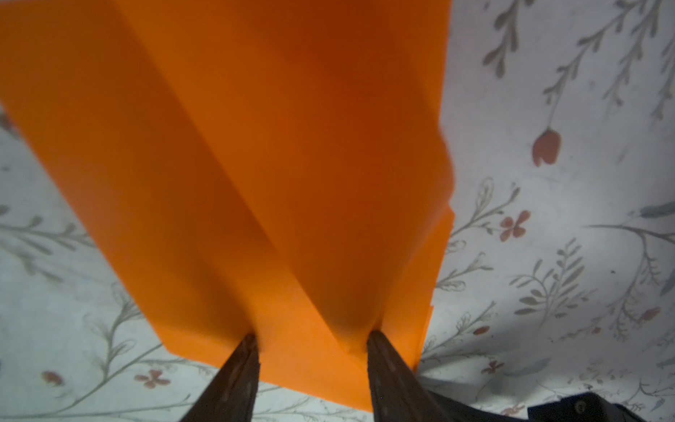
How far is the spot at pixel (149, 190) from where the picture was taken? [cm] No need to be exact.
approx. 6 centimetres

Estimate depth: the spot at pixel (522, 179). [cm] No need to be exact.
approx. 8 centimetres

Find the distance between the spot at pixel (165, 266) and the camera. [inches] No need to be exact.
approx. 3 inches

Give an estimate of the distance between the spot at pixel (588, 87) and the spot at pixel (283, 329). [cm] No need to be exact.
approx. 12 centimetres

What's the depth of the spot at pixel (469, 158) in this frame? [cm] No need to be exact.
approx. 7 centimetres

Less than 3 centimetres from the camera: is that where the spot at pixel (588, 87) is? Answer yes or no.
no

